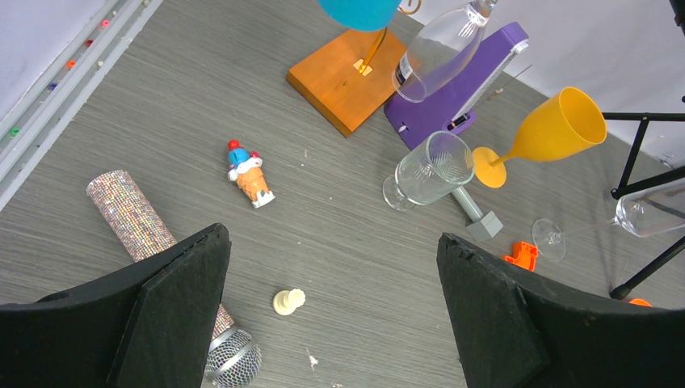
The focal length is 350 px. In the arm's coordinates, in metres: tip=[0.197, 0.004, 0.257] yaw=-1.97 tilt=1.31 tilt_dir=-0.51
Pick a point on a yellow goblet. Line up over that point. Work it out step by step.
Yellow goblet: pixel (562, 128)
Going straight down, the gripper lands at: (247, 303)
Error right in the image ≈ 0.337 m
Error up in the image ≈ 0.203 m
Image right, in the arm's axes = (cos(yaw), sin(yaw)) = (cos(-1.97), sin(-1.97)) = (-0.389, -0.921)
Image up, in the arm's axes = (-sin(yaw), cos(yaw)) = (0.921, -0.389)
Move = error right · image right + error up · image up = 0.337 · (-0.389, -0.921) + 0.203 · (0.921, -0.389) = (0.056, -0.389) m
New position = tip + move = (0.197, 0.004) + (0.056, -0.389) = (0.253, -0.385) m
Distance to move = √(0.056² + (-0.389)²) = 0.393 m
Lined up already (within 0.02 m)? 0.393 ≥ 0.02, so no
